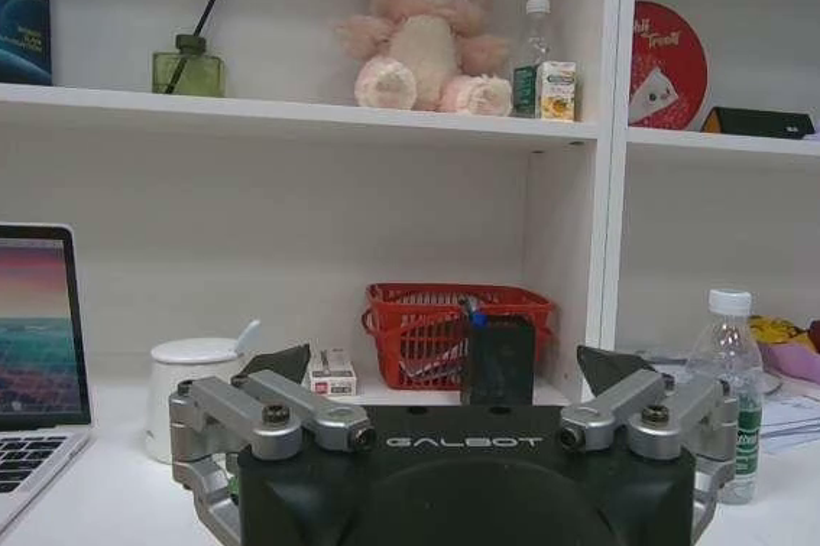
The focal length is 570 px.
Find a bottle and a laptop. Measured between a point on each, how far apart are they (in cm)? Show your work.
Bottle: at (728, 353), depth: about 47.2 cm
Laptop: at (23, 370), depth: about 50.8 cm
Gap in the image plane: about 61.8 cm
Depth gap = 50.8 - 47.2 = 3.6 cm
Distance = sqrt(gap in the image plane^2 + depth gap^2) = sqrt(61.8^2 + 3.6^2) = 61.9 cm
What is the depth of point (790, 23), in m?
0.955
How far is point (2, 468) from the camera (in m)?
0.453
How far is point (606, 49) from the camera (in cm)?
66.1
